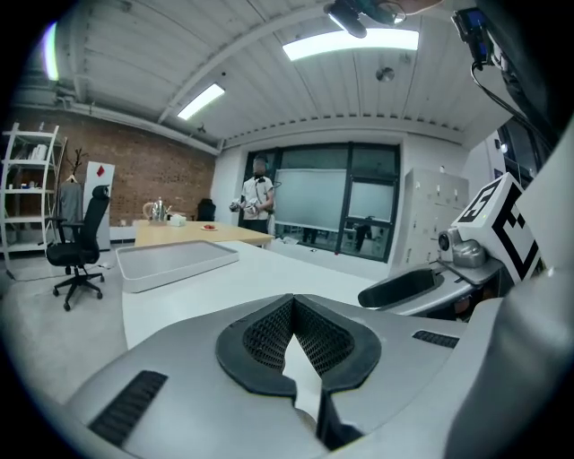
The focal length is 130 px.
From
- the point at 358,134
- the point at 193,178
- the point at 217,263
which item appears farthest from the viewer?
the point at 193,178

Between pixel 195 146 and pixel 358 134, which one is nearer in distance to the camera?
pixel 358 134

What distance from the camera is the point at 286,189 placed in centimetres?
299.1

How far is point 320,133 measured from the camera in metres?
2.207

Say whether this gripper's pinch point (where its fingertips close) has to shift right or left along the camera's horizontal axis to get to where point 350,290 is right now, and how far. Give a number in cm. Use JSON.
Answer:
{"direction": "right", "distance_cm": 17.3}

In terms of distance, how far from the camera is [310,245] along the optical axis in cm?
278.0

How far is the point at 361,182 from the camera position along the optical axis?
2.303m

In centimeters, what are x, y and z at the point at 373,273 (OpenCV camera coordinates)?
(146.3, 81.4, 211.5)

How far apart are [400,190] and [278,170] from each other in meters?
2.552

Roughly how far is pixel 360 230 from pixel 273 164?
2462 millimetres

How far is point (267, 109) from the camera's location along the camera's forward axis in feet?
6.685

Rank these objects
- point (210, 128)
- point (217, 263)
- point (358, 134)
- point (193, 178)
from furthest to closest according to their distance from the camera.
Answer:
point (193, 178) > point (210, 128) > point (358, 134) > point (217, 263)

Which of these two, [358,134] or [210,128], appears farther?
[210,128]

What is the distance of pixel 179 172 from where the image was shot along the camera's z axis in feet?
9.050

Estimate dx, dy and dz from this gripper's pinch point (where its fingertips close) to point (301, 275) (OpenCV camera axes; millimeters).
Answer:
(31, 113, 347)

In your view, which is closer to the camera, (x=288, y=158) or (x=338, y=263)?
(x=338, y=263)

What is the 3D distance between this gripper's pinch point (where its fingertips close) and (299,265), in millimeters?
450

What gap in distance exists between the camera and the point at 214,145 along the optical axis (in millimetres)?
3417

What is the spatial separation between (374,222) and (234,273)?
8.142 feet

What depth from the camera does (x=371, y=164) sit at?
222.5 cm

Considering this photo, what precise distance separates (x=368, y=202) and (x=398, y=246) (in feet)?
3.205

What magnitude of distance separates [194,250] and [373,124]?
113.16 inches

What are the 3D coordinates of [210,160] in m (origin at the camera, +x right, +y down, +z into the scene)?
(-2.401, -2.037, 3.467)

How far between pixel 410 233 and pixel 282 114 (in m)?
2.893

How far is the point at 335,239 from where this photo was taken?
256.4 centimetres

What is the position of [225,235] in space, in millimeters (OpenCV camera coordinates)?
(-489, 56, 962)

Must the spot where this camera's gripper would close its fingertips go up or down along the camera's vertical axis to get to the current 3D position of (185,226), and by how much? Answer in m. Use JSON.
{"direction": "up", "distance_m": 0.068}
